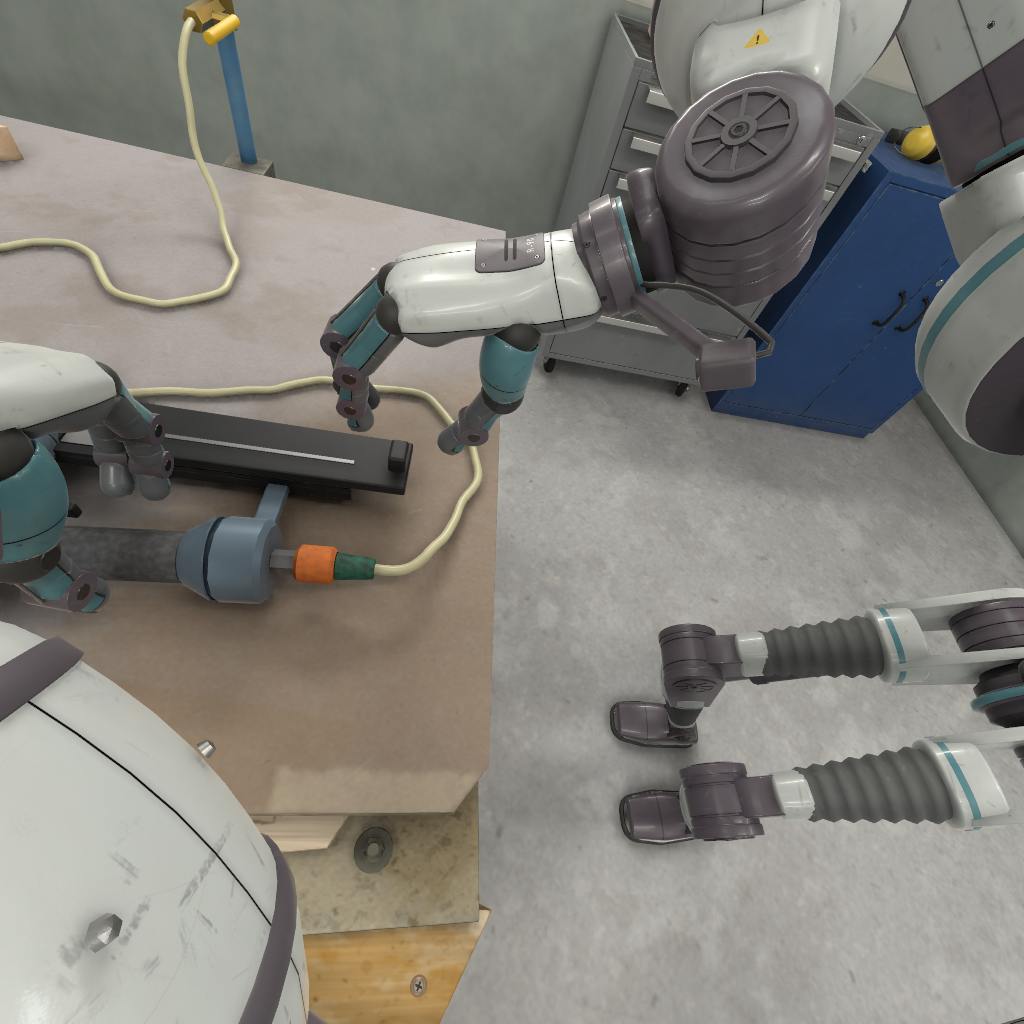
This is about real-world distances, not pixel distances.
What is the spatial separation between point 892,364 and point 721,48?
2080 millimetres

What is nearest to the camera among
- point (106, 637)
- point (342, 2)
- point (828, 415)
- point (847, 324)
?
point (106, 637)

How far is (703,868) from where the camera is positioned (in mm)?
1076

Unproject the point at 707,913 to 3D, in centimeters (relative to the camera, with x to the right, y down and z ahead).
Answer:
(41.4, 84.9, 103.0)

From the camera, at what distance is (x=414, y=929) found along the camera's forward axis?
12.34 inches

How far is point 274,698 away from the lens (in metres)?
0.336

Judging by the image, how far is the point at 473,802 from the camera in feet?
1.169

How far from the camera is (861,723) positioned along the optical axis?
136.2cm

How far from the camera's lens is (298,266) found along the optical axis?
0.618 metres

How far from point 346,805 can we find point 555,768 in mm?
937

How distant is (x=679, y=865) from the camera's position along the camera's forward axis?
3.510 feet

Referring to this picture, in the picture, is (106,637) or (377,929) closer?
(377,929)

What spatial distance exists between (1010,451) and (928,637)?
1513 millimetres

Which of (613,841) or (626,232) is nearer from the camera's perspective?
(626,232)

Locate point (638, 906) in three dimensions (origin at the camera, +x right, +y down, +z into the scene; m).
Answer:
(0.263, 0.820, 1.012)

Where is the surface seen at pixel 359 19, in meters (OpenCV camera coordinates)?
(-0.441, -1.425, 1.409)

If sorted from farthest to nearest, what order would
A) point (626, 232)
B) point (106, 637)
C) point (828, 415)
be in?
1. point (828, 415)
2. point (106, 637)
3. point (626, 232)

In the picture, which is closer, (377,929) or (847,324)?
(377,929)

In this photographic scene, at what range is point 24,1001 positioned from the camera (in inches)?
3.27

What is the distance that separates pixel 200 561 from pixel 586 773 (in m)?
1.069

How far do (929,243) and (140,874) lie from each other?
2110 millimetres

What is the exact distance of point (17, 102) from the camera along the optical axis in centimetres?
157.1

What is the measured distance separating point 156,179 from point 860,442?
8.219ft
